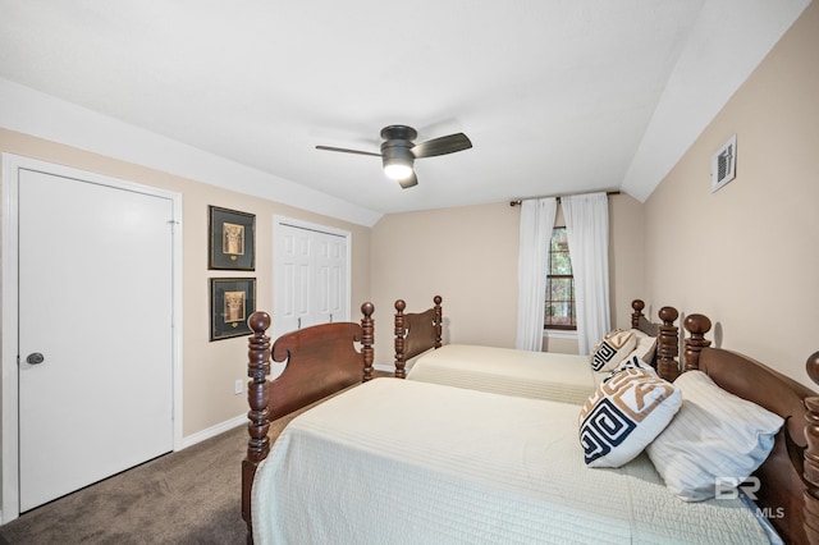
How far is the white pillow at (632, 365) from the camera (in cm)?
206.3
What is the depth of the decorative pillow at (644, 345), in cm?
227.0
